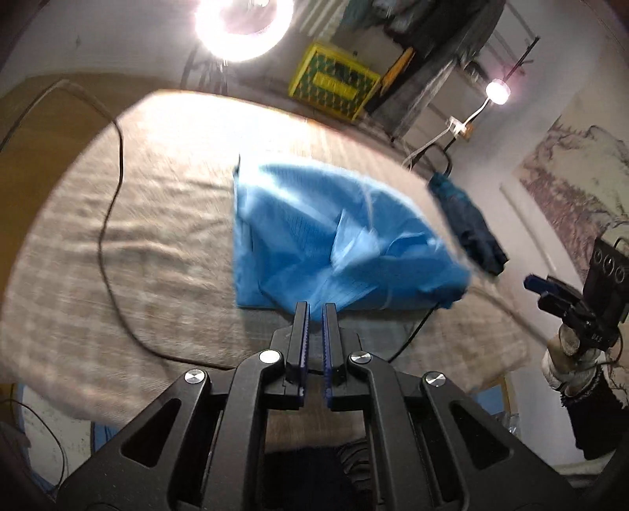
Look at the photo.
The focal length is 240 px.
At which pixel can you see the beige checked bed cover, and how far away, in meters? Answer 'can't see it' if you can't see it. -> x=157, y=219, 0.263 m
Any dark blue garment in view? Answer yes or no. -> yes
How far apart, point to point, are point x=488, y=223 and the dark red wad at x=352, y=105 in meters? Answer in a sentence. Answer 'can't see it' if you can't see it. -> can't see it
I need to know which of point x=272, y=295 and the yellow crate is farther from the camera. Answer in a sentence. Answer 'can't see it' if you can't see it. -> Checking point x=272, y=295 against the yellow crate, the farther from the camera turns out to be the yellow crate.
